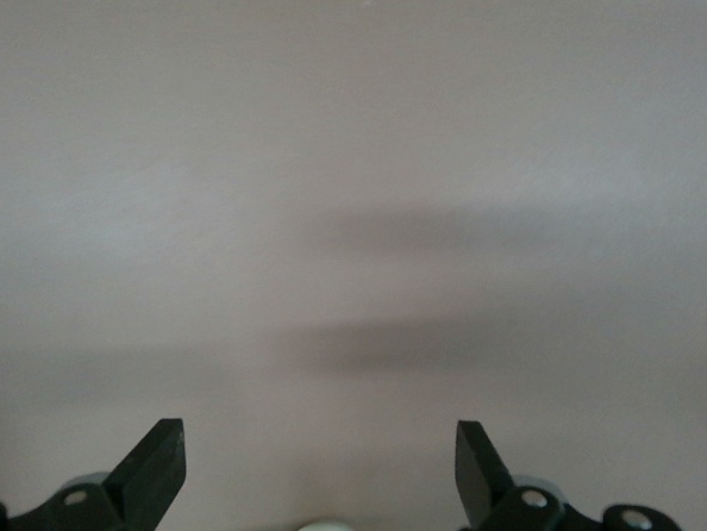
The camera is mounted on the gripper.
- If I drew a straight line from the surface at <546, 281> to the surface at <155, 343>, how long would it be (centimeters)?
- 28.1 cm
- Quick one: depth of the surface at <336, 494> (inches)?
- 13.2 in or so.
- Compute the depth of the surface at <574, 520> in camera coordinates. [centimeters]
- Roughly 10.4 cm.
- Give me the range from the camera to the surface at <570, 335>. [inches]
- It's about 13.5 in away.
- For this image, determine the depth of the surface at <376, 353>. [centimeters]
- Somewhere near 32.9 cm.
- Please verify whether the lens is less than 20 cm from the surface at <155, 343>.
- No.
